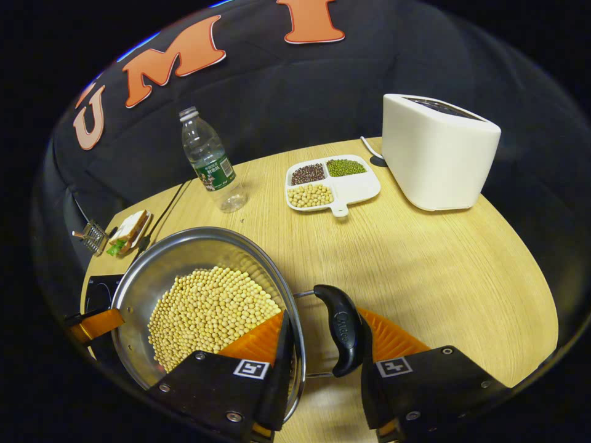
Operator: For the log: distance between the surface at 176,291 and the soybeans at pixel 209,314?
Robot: 0.073 m
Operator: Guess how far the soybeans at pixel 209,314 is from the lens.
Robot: 0.196 m
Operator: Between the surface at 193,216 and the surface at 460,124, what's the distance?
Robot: 0.474 m
